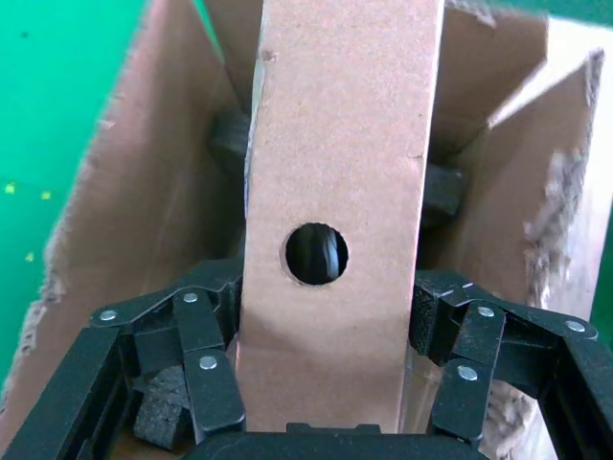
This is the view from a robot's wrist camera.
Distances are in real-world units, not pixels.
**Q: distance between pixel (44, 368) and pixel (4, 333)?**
roughly 26.2 cm

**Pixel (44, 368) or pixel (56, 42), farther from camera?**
pixel (56, 42)

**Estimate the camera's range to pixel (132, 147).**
roughly 32.1 cm

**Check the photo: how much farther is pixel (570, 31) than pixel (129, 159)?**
roughly 16.6 cm

